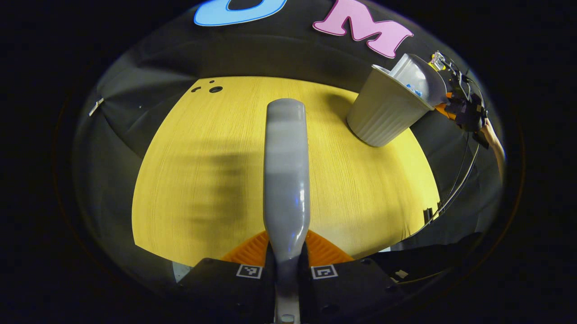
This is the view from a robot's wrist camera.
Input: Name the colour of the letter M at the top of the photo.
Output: Pink
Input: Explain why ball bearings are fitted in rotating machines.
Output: They reduce friction between the moving parts while supporting the load.
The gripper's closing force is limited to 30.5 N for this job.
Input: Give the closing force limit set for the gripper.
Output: 30.5 N
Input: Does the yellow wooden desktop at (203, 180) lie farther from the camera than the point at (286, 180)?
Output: Yes.
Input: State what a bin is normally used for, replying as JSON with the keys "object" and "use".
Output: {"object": "bin", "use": "holding rubbish until it is thrown away"}
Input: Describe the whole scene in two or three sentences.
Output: A gripper with orange fingers holds a long, smooth grey object over a yellowish wooden surface. A pale bin-like container is tilted at the right, beside another device with orange parts. The surroundings are dark, with large coloured letters at the top.
